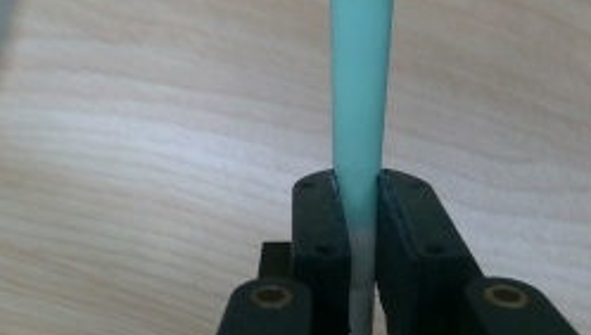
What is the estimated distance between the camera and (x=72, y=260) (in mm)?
189

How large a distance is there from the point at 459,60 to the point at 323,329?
138 mm

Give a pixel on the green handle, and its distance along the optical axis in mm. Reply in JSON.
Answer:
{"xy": [361, 48], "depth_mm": 82}

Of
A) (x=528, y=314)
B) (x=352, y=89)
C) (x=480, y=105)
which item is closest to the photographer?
(x=528, y=314)

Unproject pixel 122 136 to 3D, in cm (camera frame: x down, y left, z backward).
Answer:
(-1.2, 6.6, -19.8)

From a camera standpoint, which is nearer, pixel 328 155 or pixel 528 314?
pixel 528 314

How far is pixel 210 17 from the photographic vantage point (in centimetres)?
20.5

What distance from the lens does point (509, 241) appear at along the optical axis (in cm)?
17.1

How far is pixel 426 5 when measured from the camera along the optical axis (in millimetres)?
194

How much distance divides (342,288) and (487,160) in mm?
119

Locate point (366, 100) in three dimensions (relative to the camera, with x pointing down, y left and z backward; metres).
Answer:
(-0.011, -0.012, -0.088)

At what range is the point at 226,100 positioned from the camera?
196 millimetres

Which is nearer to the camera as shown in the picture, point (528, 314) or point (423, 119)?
point (528, 314)

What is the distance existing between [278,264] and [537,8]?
0.510 ft

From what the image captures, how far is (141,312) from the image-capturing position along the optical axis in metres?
0.18

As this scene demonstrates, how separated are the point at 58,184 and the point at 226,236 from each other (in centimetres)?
6.9

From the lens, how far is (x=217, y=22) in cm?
20.4

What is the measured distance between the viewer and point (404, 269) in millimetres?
80
